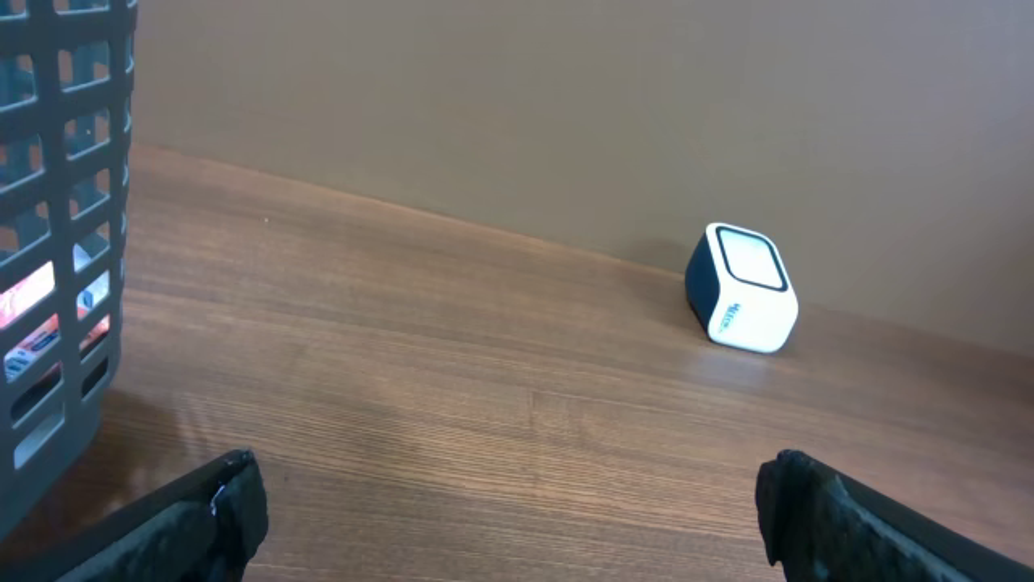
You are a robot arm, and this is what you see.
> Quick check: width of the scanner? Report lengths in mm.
I'd put it at 120 mm.
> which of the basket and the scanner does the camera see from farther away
The scanner, it's more distant.
